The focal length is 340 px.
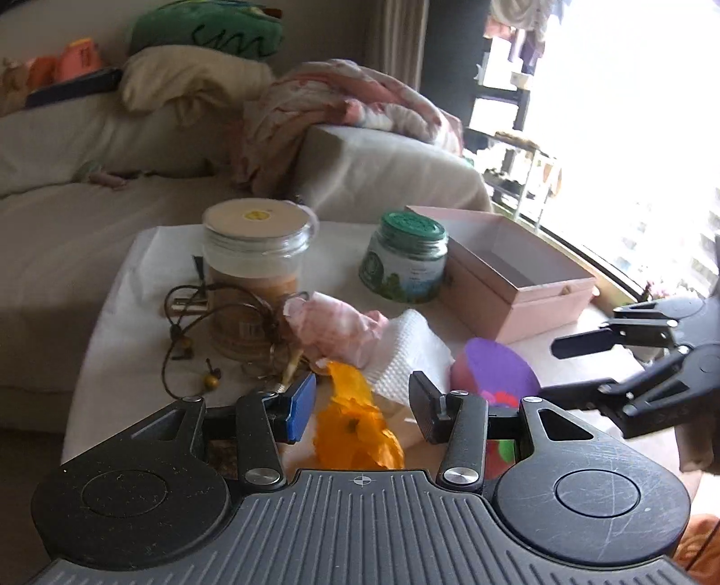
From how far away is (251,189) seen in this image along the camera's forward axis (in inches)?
29.53

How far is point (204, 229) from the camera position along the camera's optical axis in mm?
194

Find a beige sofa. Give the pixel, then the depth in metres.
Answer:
[90,189], 0.623 metres

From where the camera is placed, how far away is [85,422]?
0.153m

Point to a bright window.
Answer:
(630,135)

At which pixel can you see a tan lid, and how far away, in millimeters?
(255,218), 210 millimeters

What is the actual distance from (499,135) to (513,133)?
0.122 meters

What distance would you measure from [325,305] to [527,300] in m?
0.196

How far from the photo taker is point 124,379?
0.193 metres

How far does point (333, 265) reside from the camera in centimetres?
38.2

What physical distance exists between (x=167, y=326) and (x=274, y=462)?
231 mm

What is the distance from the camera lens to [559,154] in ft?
6.184

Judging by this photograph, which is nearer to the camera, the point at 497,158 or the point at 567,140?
the point at 567,140

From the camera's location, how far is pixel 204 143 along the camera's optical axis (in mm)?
805

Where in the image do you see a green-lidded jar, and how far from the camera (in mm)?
(405, 259), 299 mm

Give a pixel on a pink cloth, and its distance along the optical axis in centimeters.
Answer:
(333, 324), 21.2 centimeters

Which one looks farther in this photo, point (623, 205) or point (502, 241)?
point (623, 205)

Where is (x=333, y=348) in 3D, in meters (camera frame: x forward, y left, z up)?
(0.219, 0.019, -0.033)

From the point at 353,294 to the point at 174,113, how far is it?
2.691 feet

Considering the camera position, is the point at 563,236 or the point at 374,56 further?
the point at 563,236

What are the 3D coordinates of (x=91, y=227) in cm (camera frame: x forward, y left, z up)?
(47.5, 51.1, 13.2)

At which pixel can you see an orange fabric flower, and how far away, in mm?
[356, 428], 144 mm

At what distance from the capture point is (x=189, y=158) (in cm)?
80.9
